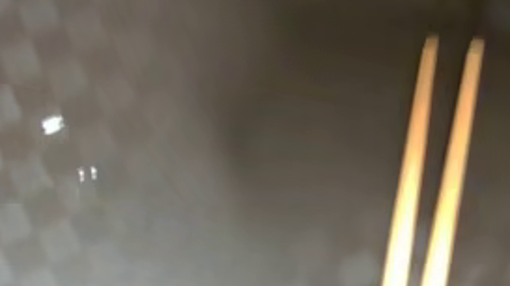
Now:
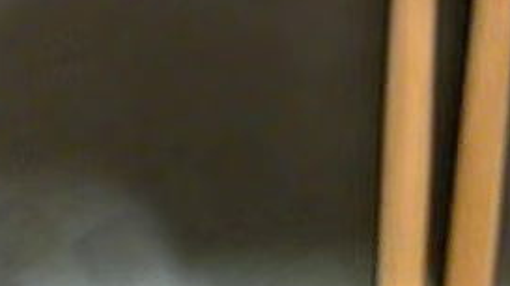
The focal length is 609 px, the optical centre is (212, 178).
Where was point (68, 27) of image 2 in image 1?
[239, 164]
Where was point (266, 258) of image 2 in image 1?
out of view
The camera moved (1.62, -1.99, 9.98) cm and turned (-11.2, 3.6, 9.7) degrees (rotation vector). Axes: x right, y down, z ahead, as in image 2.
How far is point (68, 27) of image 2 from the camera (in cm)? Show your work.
Same point in image 1: (239, 164)
Lens distortion: small
Corrected for the turn = (239, 164) rotated by (11.2, -3.6, -9.7) degrees = (188, 42)
Shift in x = 188 − 68 = 120 px
Pixels from centre = 188 − 212 = -24 px
Depth = (focal length × move right − pixels from centre × move ahead) / shift = (609 × 1.62 − (-24) × 9.98) / 120 = (986.58 − (-239.52)) / 120 = 1226.1 / 120 = 10.2 cm
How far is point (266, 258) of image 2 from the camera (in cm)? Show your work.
Same point in image 1: out of view, so can't triangulate
Depth by eye ≈ 10.9 cm
